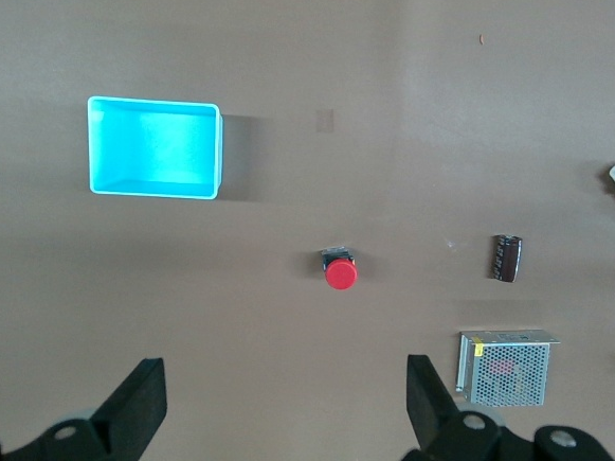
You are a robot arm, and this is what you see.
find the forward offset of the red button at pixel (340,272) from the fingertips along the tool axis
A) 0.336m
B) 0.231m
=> A
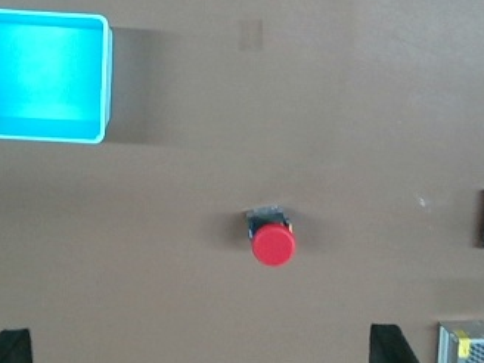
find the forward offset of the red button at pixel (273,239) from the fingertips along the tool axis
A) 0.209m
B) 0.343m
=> B
